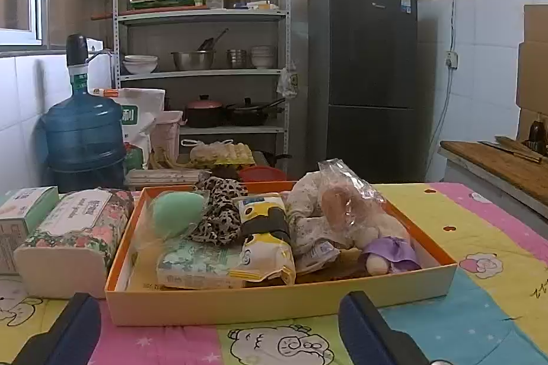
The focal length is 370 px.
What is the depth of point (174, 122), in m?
1.548
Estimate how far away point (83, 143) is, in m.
1.058
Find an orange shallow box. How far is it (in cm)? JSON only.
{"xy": [286, 301], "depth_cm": 26.6}
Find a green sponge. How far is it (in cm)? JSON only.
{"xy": [174, 215], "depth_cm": 34.3}
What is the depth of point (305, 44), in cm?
223.8
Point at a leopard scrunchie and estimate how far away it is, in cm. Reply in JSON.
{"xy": [220, 220], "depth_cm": 35.4}
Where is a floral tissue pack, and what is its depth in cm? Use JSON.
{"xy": [75, 249], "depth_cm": 28.0}
